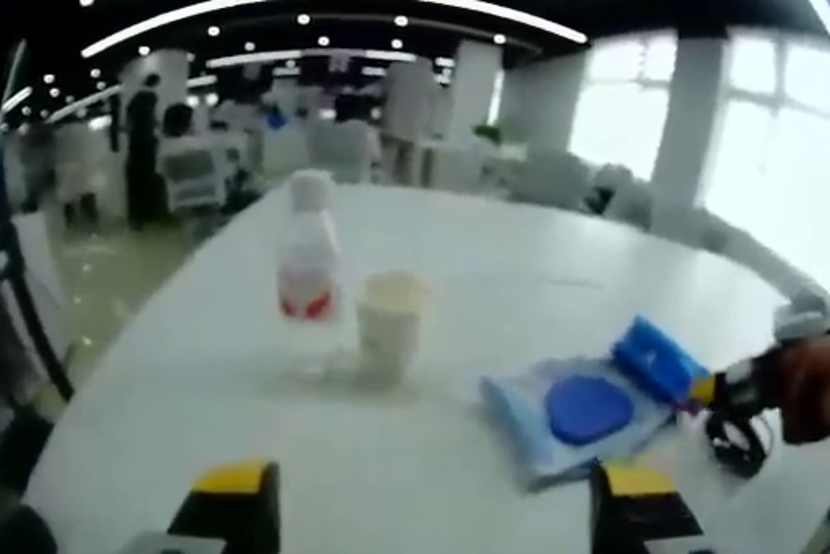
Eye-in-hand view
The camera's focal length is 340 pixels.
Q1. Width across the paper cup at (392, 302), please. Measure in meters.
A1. ~0.051 meters

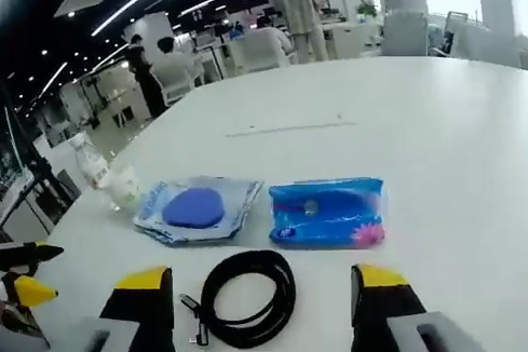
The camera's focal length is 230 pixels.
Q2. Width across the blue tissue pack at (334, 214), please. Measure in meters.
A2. ~0.073 meters

